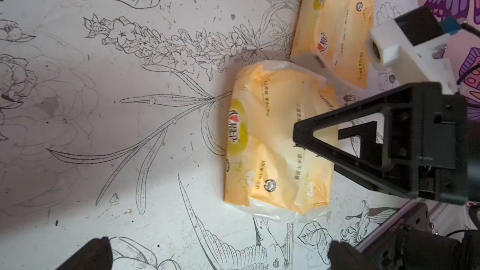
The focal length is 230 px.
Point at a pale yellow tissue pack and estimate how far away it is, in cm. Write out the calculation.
Pixel: (278, 179)
Opposite edges: (274, 219), (286, 62)
Size in pixels = √((286 − 274)² + (219 − 62)²) = 157 px
Physical size ≈ 13.5 cm
Depth = focal length × physical size ÷ size in pixels = 230 × 13.5 ÷ 157 = 19.8 cm
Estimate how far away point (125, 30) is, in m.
0.184
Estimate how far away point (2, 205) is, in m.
0.140
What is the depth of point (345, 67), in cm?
27.2
